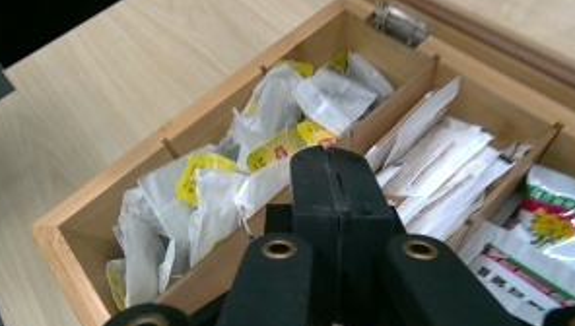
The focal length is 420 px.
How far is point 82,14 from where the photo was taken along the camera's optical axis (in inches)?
23.25

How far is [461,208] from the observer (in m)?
0.20

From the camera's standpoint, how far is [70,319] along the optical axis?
0.858 feet

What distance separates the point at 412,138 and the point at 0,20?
0.55 m

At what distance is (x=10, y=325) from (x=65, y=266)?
11.0cm

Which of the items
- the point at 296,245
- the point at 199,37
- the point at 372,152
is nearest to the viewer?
the point at 296,245

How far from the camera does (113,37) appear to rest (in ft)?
1.31

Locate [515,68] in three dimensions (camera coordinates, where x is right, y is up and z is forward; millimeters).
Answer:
(115, 48, 210)

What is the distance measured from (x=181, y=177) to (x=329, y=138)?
0.283ft

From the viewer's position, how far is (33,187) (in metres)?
0.32

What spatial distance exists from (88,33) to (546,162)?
39.9cm

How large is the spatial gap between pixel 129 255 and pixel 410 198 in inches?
5.48

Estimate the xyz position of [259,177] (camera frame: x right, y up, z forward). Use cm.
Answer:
(-1.5, -0.8, 22.5)

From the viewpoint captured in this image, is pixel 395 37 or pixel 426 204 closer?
pixel 426 204

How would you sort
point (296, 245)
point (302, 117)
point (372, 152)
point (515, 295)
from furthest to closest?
point (302, 117) > point (372, 152) > point (515, 295) > point (296, 245)

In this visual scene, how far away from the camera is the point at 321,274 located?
0.08m

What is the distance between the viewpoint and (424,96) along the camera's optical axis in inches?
9.42

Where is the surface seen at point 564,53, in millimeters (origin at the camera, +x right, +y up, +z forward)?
(124, 49, 187)

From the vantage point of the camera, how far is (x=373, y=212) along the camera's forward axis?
8.3 cm

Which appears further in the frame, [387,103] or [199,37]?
[199,37]

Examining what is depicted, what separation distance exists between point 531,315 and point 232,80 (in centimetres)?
18.5

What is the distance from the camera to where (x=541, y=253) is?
189 millimetres

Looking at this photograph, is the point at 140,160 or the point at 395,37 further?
the point at 395,37
